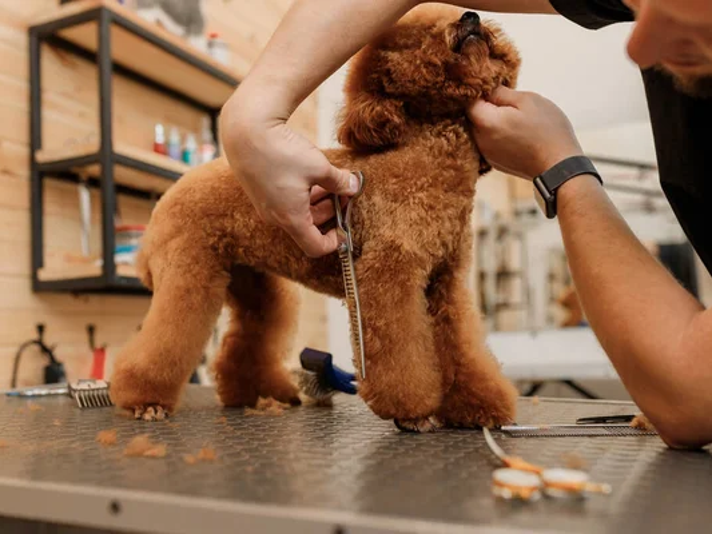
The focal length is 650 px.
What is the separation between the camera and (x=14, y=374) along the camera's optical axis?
5.20 feet

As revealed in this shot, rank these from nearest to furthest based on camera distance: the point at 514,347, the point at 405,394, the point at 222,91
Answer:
1. the point at 405,394
2. the point at 222,91
3. the point at 514,347

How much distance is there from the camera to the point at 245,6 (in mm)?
2698

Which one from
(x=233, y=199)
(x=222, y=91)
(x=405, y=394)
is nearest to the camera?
(x=405, y=394)

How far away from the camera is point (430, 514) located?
398 mm

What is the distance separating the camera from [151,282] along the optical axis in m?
1.03

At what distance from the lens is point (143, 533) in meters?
0.45

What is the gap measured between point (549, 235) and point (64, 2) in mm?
2282

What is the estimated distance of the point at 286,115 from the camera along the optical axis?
70 cm

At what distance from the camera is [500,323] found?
319 centimetres

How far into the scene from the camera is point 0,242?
1559 millimetres

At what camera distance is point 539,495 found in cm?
44

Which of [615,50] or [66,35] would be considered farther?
[615,50]

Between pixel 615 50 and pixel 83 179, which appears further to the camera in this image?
pixel 615 50

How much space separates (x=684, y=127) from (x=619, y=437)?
35cm

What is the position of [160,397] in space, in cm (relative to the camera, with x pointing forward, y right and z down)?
(91, -27, 18)

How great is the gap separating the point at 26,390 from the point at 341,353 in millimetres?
1840

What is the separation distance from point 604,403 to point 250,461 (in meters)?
0.70

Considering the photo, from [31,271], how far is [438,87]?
4.20ft

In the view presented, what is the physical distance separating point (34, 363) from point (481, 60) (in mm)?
1392

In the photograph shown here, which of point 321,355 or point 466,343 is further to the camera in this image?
point 321,355

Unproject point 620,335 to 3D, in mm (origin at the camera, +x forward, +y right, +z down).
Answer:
(570, 231, 60)

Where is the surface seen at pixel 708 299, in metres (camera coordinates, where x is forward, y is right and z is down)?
(2.46, 1.33, 0.12)
